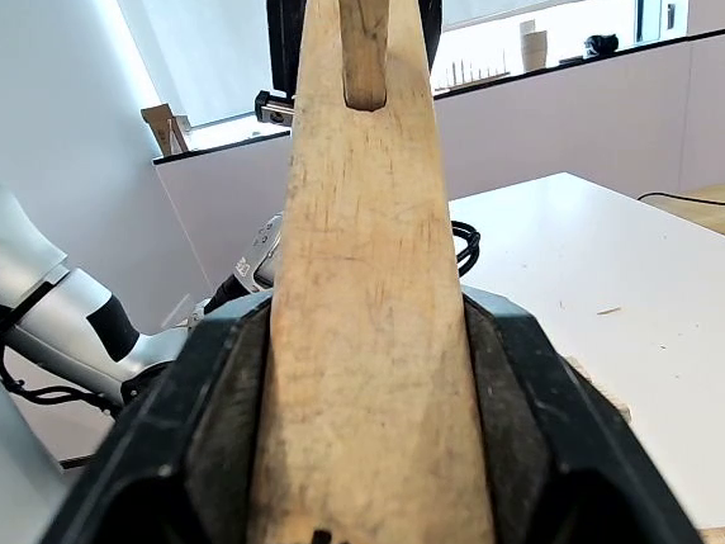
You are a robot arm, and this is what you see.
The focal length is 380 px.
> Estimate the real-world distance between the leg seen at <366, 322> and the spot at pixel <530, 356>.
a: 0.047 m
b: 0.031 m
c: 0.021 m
b: 0.031 m
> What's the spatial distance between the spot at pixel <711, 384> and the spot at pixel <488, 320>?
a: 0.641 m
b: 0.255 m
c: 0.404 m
c: 0.404 m
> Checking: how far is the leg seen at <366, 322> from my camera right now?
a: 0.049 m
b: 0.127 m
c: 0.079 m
c: 0.079 m
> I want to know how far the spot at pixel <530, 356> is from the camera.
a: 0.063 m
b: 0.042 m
a: 0.063 m
